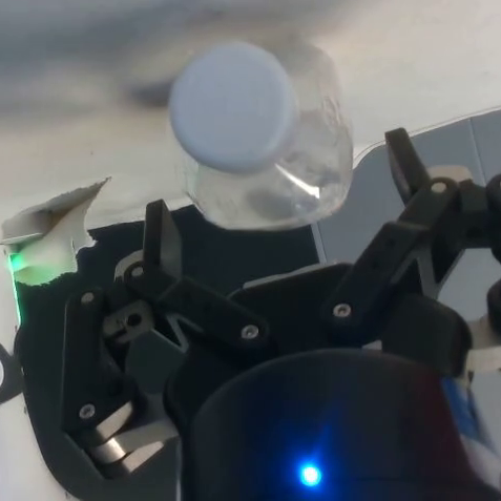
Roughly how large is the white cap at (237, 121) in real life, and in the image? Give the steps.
Actual size ~ 3.2 cm
Opposite edges: (211, 49), (255, 169)
Apparent size = sqrt((255 - 211)**2 + (169 - 49)**2) = 128 px
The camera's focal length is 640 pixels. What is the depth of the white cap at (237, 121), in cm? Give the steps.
Depth = focal length * actual size / apparent size = 640 * 3.2 / 128 = 16.0 cm
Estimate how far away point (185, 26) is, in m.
0.183
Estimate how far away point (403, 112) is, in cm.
50.8
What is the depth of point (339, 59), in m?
0.272
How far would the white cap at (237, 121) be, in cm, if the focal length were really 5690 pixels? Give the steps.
Depth = focal length * actual size / apparent size = 5690 * 3.2 / 128 = 142.2 cm
